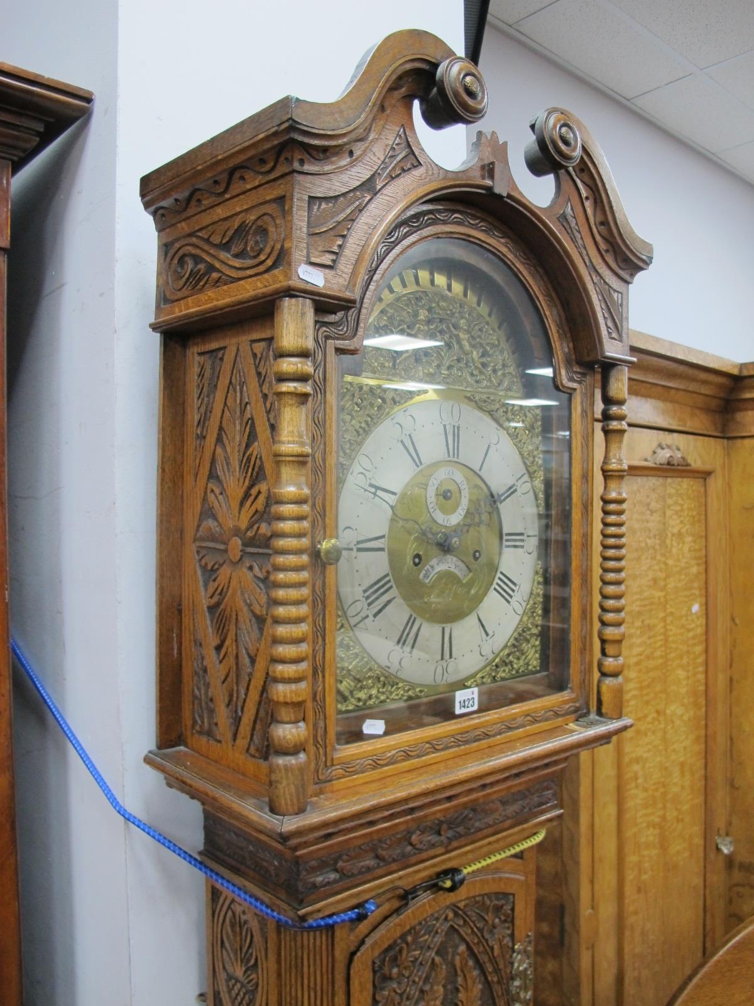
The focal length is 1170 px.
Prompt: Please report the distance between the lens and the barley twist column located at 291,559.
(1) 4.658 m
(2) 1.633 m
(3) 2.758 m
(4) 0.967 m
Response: (4) 0.967 m

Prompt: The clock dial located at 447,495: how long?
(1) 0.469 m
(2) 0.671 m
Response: (1) 0.469 m

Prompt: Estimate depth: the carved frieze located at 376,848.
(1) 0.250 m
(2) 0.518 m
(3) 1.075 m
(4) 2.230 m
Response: (3) 1.075 m

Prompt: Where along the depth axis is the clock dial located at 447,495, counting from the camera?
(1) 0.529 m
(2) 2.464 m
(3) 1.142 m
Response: (3) 1.142 m

